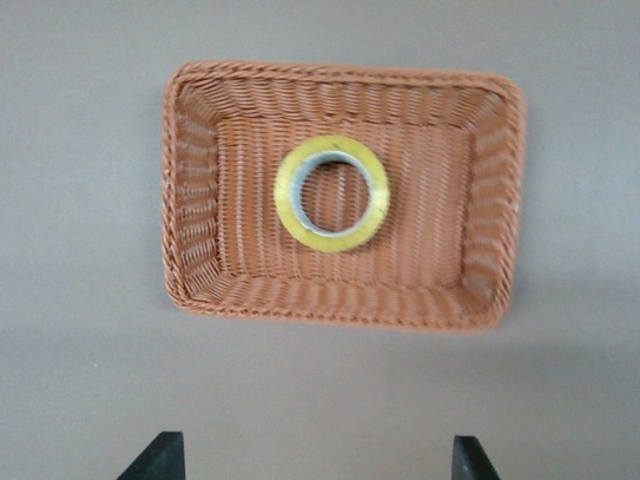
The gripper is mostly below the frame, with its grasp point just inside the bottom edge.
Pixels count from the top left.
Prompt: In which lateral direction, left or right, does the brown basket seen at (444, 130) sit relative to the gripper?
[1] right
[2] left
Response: 1

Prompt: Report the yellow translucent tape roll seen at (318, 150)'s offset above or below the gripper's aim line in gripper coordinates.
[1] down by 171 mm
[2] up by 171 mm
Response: 2

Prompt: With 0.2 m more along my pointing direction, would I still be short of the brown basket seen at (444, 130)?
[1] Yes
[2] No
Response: 1

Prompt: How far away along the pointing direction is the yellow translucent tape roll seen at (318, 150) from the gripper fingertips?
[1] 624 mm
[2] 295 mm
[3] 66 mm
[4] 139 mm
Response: 2

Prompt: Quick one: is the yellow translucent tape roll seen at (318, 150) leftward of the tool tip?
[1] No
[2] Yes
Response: 2

